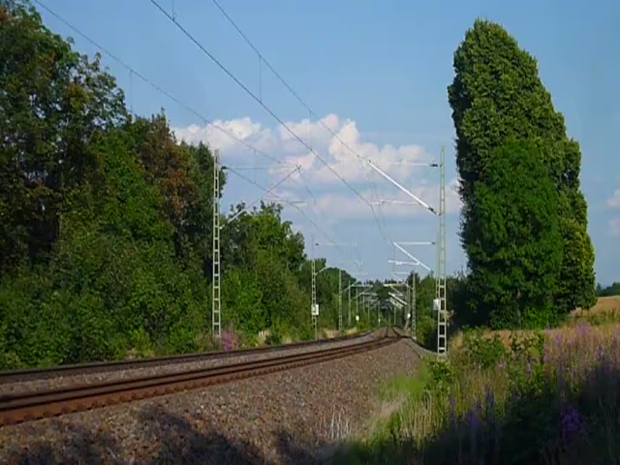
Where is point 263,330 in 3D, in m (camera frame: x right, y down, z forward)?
(-3.41, 7.24, 75.31)

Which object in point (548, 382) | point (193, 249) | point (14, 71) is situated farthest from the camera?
point (193, 249)

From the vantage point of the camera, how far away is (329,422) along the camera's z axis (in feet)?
61.6

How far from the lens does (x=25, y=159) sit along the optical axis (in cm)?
4856

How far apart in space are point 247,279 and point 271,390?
172ft

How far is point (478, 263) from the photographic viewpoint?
6138 centimetres

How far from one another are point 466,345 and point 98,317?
60.5 ft

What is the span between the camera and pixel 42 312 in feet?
133

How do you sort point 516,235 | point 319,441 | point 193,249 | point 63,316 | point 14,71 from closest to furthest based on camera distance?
point 319,441 → point 63,316 → point 14,71 → point 516,235 → point 193,249

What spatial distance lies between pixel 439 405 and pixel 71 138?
40068 millimetres

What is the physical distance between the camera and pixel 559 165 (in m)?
62.1

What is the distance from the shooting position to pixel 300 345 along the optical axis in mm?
54938

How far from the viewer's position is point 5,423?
13391 millimetres

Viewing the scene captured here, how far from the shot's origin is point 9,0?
5044cm

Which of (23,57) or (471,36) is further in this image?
(471,36)

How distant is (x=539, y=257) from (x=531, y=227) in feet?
5.75

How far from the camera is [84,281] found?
151 feet

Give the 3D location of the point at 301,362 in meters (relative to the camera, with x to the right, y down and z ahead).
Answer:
(-0.28, 4.20, 33.09)

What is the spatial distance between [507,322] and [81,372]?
3821 cm

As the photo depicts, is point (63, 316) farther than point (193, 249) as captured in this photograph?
No

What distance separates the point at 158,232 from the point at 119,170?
5.04m

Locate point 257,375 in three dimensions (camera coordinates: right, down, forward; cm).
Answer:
(-132, 358, 2572)

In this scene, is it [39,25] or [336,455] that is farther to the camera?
[39,25]
